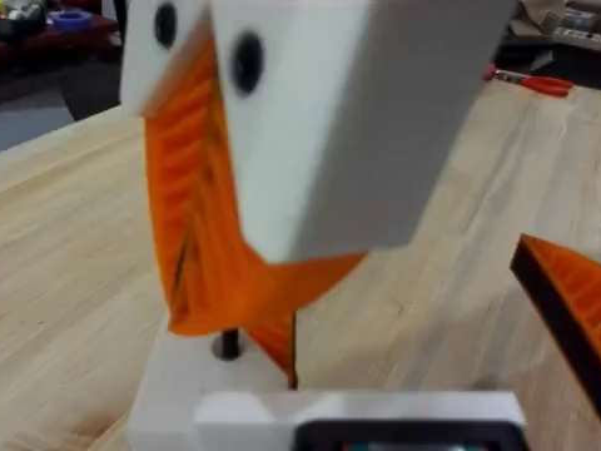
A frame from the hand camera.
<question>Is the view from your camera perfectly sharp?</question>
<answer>No, the image is somewhat blurry, especially on the white parts close to the camera.</answer>
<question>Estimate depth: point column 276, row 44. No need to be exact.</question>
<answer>approximately 8 centimeters</answer>
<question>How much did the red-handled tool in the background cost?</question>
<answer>I can't tell from the photo.</answer>
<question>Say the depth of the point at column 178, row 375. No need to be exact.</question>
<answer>approximately 12 centimeters</answer>
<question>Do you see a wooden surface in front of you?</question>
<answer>Yes, there is a light wooden surface in view.</answer>
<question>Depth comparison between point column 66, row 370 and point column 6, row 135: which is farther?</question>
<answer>point column 6, row 135</answer>
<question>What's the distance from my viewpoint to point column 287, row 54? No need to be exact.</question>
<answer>approximately 8 centimeters</answer>
